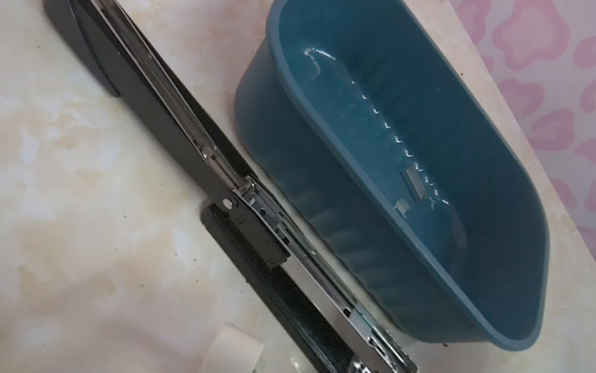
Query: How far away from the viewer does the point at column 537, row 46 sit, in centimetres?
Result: Approx. 58.9 centimetres
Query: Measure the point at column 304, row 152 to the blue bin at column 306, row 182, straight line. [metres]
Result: Approx. 0.021 metres
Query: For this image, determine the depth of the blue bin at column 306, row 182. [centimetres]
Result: Approx. 22.3 centimetres
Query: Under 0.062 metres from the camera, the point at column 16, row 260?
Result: No
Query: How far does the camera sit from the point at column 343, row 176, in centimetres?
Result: Approx. 20.4 centimetres
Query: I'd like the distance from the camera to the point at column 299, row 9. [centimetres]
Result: Approx. 26.7 centimetres
